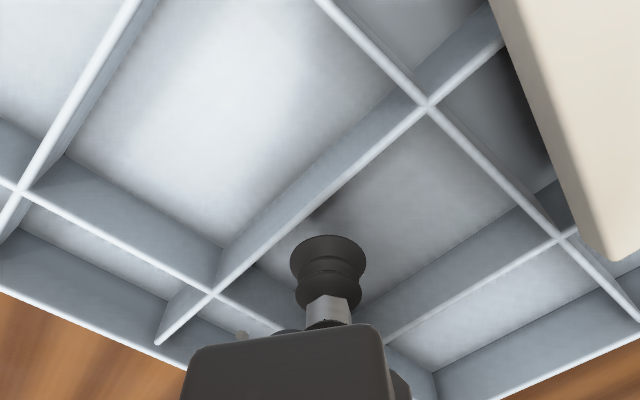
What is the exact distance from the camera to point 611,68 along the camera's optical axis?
0.08 m

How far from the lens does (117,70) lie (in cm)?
11.8

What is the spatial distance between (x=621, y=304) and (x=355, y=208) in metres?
0.10

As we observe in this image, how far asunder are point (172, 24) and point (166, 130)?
33mm

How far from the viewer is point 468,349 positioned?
19.9 cm

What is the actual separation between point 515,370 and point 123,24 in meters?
0.19

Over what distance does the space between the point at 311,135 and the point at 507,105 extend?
6.0 centimetres

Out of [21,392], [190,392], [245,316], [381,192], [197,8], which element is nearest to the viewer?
[190,392]

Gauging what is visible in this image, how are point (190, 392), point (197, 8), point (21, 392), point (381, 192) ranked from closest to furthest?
point (190, 392)
point (197, 8)
point (381, 192)
point (21, 392)

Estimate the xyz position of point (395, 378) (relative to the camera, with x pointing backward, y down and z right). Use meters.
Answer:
(-0.095, 0.041, 0.017)

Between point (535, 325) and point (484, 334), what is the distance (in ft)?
0.07

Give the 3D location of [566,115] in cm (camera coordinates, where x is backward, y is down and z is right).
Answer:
(-8.0, -1.6, 4.8)

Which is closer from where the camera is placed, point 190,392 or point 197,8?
point 190,392

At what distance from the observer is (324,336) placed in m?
0.06

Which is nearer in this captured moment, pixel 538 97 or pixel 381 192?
pixel 538 97

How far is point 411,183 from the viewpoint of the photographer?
141mm

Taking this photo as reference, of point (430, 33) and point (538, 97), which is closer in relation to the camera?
point (538, 97)

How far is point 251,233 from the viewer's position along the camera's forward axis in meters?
0.14

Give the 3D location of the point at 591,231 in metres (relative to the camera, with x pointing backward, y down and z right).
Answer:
(-0.100, 0.008, 0.066)

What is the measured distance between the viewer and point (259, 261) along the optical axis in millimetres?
163

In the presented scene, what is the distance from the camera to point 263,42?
0.371 ft

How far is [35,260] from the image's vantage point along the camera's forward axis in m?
0.15

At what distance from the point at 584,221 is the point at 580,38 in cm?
4.7
